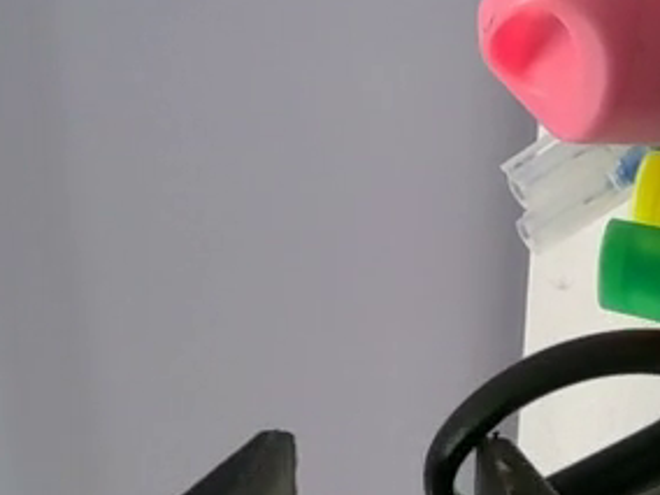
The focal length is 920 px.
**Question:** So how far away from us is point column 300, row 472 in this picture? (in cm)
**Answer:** About 69.9 cm

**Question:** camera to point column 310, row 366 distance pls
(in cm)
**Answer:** About 67.8 cm

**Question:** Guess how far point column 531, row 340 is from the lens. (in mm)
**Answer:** About 634 mm

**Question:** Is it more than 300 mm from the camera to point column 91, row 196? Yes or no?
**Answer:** Yes

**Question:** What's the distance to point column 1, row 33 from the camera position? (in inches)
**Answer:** About 23.7 in

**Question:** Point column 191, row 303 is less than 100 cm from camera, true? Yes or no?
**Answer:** Yes

